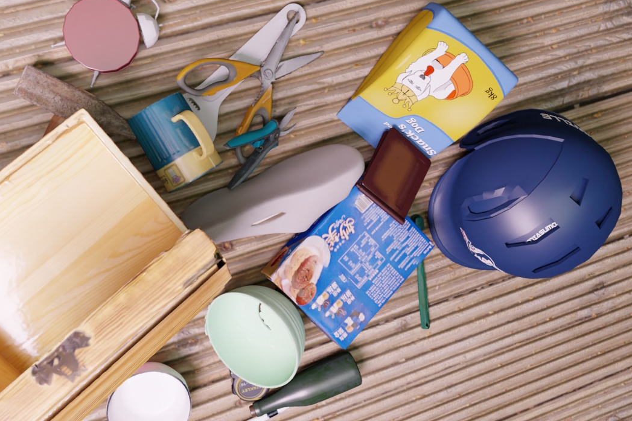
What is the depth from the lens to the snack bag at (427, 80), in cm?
80.3
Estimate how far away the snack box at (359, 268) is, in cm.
80.7
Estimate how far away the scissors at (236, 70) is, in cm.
76.7
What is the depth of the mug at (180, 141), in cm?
70.0
